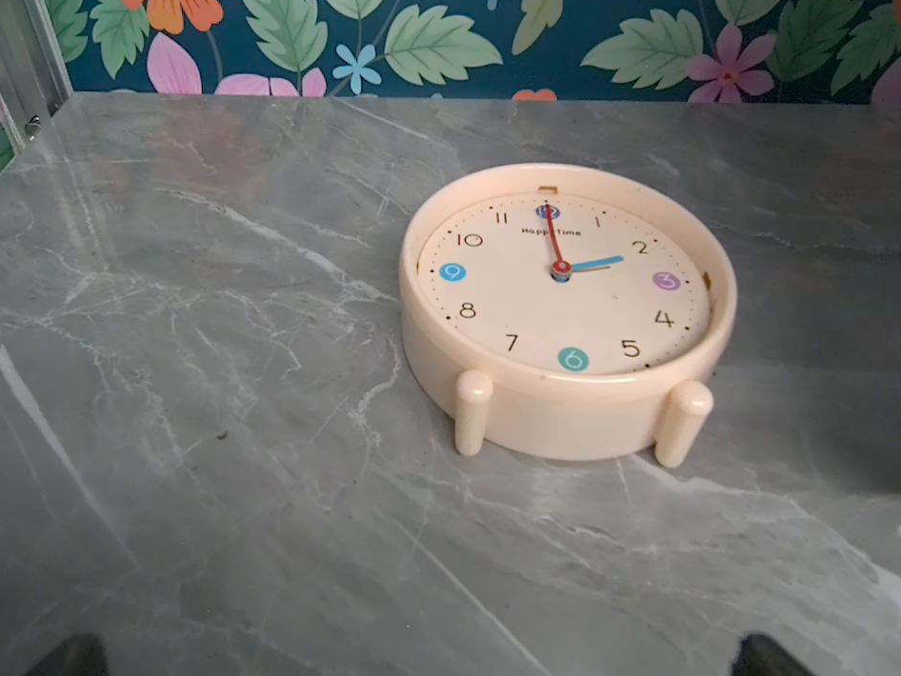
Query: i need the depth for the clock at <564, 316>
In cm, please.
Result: 22.8
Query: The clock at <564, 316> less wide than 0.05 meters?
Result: no
